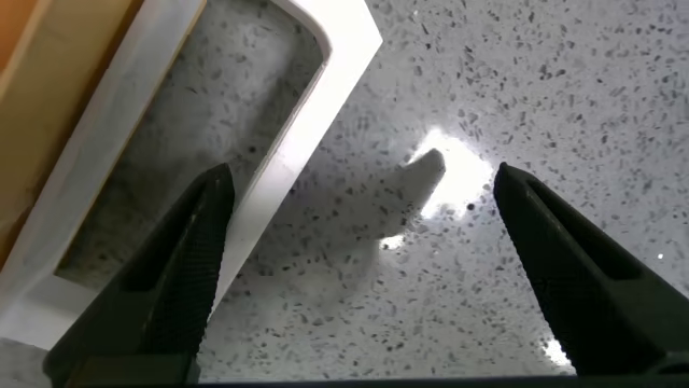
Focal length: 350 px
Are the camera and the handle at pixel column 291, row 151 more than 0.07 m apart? Yes
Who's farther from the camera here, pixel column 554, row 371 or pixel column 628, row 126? Comparing pixel column 628, row 126 and pixel column 554, row 371, the more distant object is pixel column 554, row 371.
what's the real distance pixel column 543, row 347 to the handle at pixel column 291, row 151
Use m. The straight-line distance between pixel column 543, row 347 and the handle at pixel column 291, row 151 is 0.168 m.
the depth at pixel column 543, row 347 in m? By my estimate, pixel column 543, row 347 is 0.178 m from the camera.
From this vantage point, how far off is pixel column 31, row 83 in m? From the viewpoint of this photo, pixel column 31, row 83 is 0.073 m away.
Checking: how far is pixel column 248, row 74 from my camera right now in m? The image puts pixel column 248, row 74 at a depth of 0.134 m.
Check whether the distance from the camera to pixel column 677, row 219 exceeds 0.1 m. Yes
